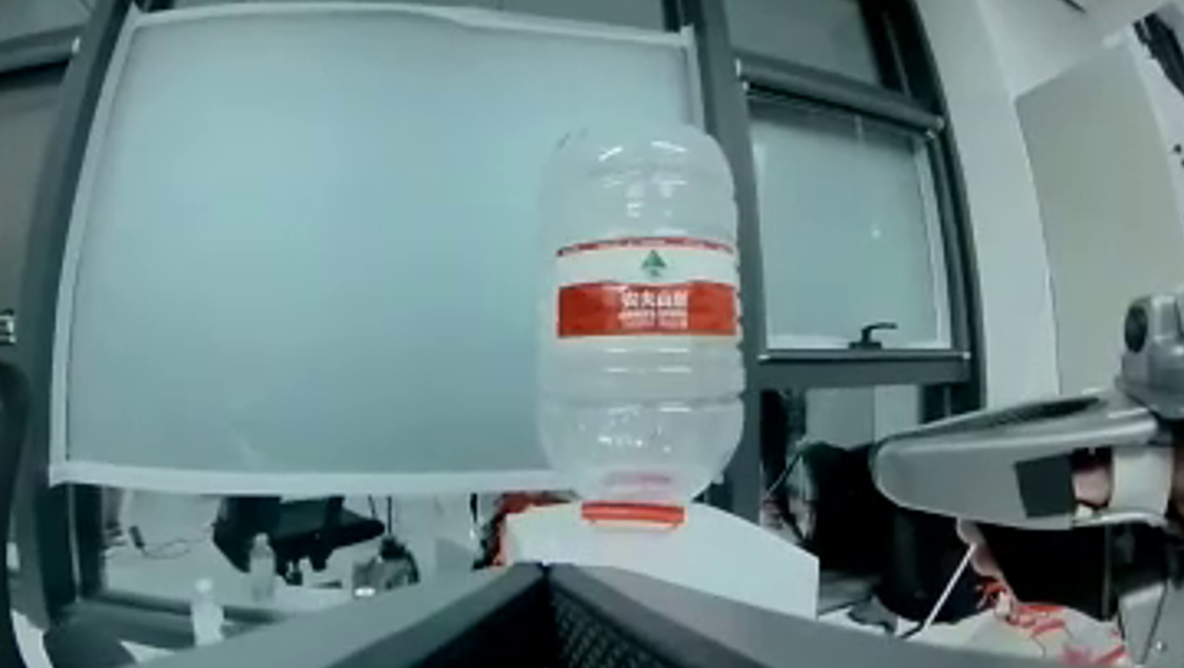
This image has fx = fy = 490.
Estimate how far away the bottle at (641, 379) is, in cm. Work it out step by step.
Physical span ≈ 40.3 cm
Endpoints: (641, 136), (641, 521)
Span in the image = 521 − 136 = 385 px
Depth = focal length × physical span ÷ span in the image = 490 × 40.3 ÷ 385 = 51.3 cm
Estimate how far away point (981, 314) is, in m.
1.220
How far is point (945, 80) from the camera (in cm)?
128.9
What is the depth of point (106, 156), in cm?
96.2
